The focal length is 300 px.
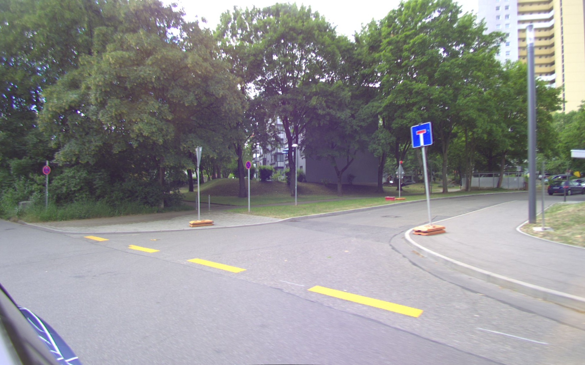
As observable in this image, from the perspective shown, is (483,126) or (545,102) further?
(545,102)

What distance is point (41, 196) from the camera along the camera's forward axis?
17024 mm

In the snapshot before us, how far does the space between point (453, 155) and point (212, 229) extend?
46.1 metres

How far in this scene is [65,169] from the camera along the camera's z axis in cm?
1727

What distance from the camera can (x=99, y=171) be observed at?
1849cm

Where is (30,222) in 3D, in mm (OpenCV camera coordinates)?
(-11691, 1806, 13781)

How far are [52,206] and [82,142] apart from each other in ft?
11.0

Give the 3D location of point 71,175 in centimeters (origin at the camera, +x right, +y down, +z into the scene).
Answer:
(-1190, -31, 1668)

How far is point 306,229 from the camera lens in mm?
10382

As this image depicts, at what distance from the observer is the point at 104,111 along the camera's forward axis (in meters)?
14.0

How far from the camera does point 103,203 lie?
56.4 feet

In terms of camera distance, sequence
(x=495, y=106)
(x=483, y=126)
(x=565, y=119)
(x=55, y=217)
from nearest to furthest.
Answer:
(x=55, y=217) < (x=483, y=126) < (x=495, y=106) < (x=565, y=119)

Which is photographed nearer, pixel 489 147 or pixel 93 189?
pixel 93 189

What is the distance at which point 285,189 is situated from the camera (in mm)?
39365

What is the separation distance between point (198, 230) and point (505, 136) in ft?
115

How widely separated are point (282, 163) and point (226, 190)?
21.7 m

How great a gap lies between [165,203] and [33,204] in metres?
6.54

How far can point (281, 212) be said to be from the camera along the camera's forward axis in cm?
1592

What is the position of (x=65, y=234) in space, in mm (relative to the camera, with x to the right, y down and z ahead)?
(-7519, 1758, 10260)

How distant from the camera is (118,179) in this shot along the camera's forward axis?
767 inches

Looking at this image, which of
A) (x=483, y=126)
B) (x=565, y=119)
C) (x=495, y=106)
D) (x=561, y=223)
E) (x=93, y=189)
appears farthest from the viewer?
(x=565, y=119)

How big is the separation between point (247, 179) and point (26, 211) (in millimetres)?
29245
